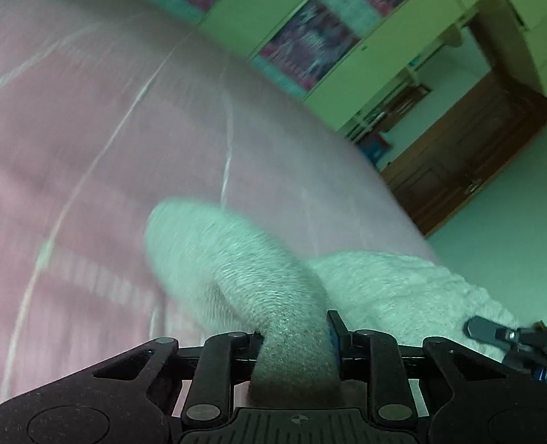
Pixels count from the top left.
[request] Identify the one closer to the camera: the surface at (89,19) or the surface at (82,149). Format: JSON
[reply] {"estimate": "surface at (82,149)"}
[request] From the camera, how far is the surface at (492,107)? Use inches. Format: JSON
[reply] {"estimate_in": 104.6}
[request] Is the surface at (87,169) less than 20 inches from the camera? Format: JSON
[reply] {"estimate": true}
